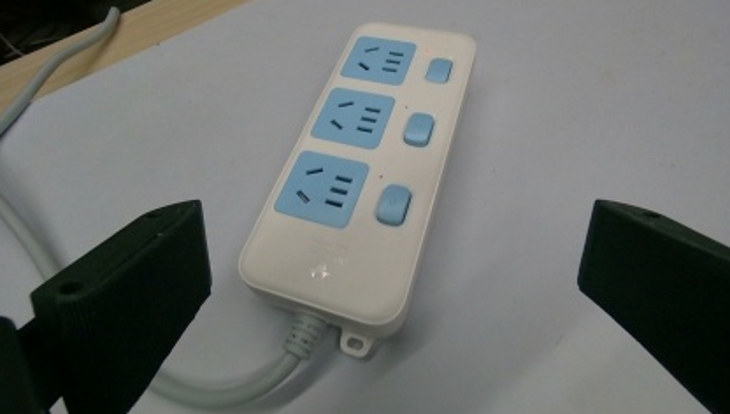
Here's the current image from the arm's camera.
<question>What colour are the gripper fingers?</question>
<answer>Very dark green, almost black</answer>
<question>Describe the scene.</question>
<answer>A power strip with three outlets and three switches lies on a pale, plain surface, with its cable curving off to the left. Two dark gripper fingers reach in from the left and right sides. A light wood-coloured strip is visible in the top left corner.</answer>
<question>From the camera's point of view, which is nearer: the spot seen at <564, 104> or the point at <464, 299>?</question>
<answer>point at <464, 299></answer>
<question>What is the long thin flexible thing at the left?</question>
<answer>A power cable</answer>
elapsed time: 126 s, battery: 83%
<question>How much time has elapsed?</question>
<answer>The elapsed time is 126 seconds.</answer>
